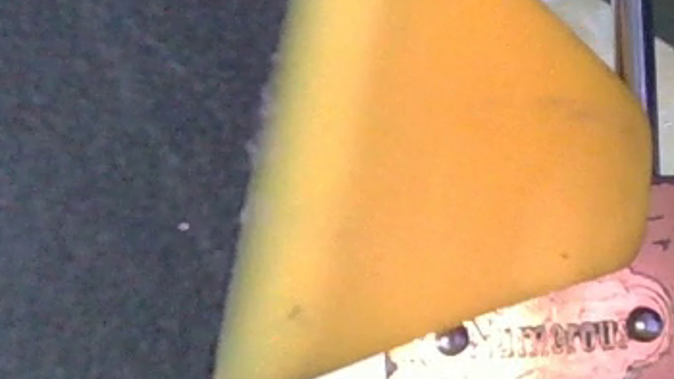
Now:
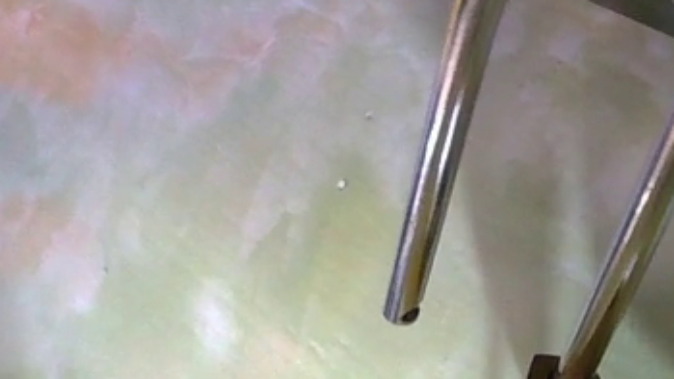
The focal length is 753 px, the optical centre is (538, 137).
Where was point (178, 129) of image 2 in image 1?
out of view
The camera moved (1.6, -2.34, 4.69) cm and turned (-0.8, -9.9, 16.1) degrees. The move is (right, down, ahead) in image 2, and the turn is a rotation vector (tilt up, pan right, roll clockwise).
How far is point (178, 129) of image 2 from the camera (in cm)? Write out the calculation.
Same point in image 1: out of view, so can't triangulate
Estimated depth ≈ 17.2 cm
